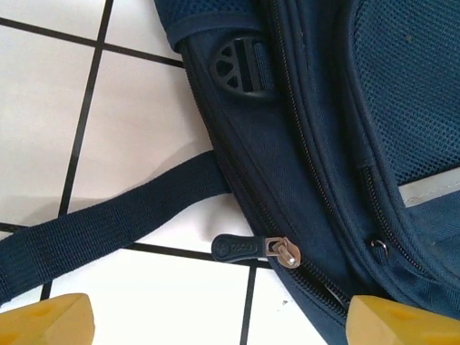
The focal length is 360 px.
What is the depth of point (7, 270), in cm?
16.1
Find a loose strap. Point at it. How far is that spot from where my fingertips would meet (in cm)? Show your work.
Where the fingertips would meet: at (221, 311), depth ≈ 9.4 cm
Loose strap: at (82, 244), depth ≈ 16.8 cm
Forward = object depth - fingertip depth = 16.8 - 9.4 = 7.4 cm
Right of the fingertips ≈ -6.4 cm
Down from the fingertips ≈ -0.4 cm
Distance = √(forward² + right² + down²) = √(7.4² + (-6.4)² + (-0.4)²) = 9.8 cm
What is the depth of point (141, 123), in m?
0.187
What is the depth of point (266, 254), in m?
0.155
